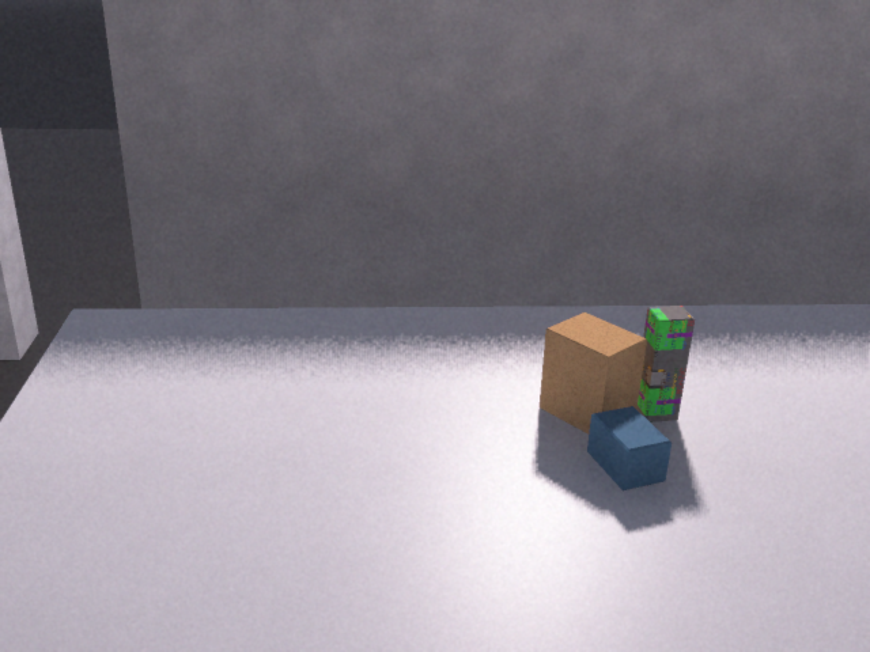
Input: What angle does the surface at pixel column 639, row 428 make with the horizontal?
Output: 0 deg
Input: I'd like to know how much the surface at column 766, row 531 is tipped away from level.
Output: 0 deg
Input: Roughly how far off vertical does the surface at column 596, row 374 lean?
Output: 0 deg
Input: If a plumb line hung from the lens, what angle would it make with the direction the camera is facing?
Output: 63 deg
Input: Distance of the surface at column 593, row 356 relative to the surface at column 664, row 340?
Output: 0.060m
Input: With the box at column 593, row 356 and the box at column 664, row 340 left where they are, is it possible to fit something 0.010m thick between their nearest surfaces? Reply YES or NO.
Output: NO
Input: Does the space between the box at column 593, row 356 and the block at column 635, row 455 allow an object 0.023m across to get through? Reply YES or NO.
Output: NO
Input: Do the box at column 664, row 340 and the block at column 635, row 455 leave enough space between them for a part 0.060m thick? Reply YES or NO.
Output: NO
